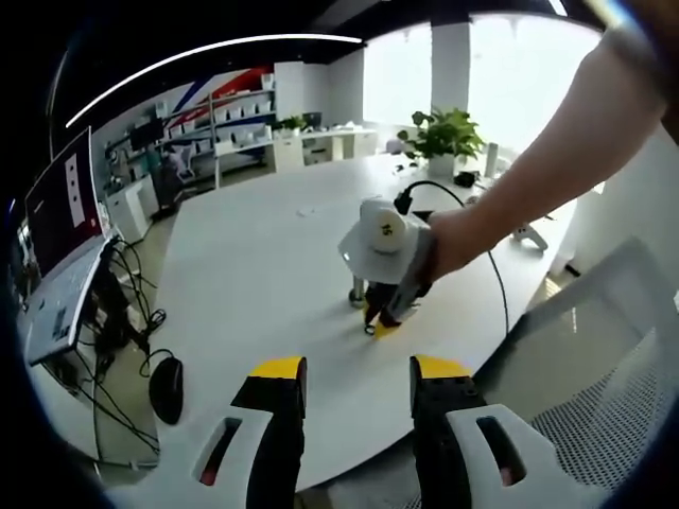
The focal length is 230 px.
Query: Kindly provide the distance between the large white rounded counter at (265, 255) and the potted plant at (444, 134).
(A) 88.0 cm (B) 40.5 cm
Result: (A) 88.0 cm
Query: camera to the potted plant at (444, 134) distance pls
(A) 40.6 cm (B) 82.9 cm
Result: (B) 82.9 cm
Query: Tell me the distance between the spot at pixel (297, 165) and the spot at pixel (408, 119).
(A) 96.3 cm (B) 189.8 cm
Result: (B) 189.8 cm
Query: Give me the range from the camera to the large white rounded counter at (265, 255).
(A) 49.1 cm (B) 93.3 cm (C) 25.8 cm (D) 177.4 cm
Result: (A) 49.1 cm
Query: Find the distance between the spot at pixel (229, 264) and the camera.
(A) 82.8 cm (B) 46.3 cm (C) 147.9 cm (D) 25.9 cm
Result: (B) 46.3 cm
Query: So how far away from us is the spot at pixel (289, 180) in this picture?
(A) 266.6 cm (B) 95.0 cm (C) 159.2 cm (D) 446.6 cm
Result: (B) 95.0 cm
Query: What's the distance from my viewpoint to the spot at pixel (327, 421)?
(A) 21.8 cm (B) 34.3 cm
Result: (A) 21.8 cm
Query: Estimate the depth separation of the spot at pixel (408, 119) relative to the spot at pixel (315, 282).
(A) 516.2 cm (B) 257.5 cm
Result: (B) 257.5 cm
